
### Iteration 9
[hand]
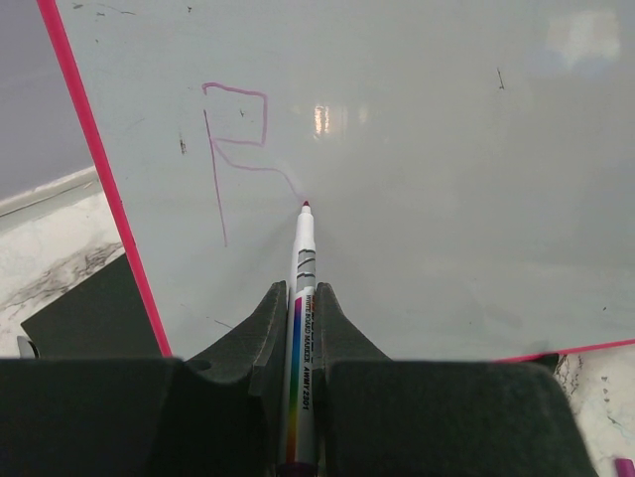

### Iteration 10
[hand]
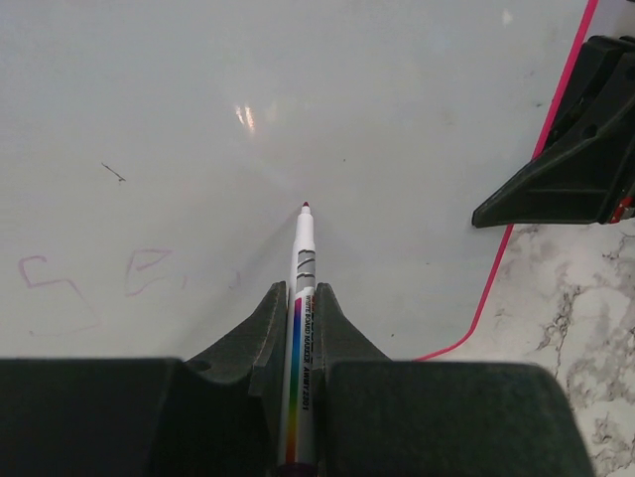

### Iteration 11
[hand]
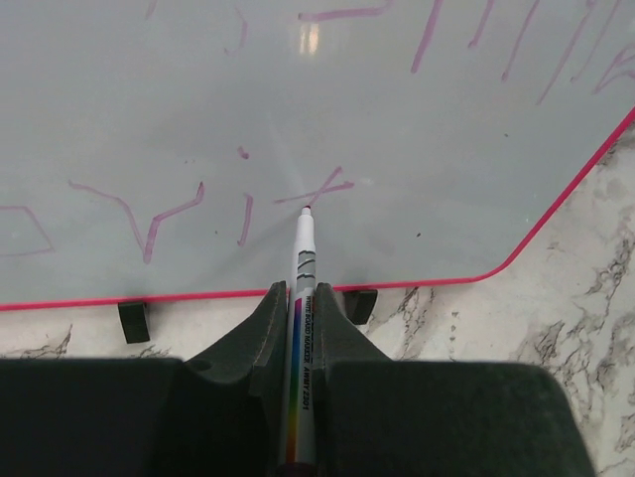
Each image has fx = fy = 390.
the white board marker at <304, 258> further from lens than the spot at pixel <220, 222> no
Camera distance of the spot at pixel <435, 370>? approximately 0.036 m
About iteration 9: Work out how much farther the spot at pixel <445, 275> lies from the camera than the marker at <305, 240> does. approximately 0.085 m
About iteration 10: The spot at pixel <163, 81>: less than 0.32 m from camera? yes
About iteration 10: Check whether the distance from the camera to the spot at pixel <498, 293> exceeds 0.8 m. no
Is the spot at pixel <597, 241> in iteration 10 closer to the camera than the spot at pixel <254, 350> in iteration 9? no
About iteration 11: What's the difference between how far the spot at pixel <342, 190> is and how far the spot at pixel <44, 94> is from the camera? approximately 0.061 m
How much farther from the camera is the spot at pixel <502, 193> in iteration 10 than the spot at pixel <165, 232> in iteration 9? 0.044 m
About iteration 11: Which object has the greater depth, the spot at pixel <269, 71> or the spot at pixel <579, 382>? the spot at pixel <579, 382>
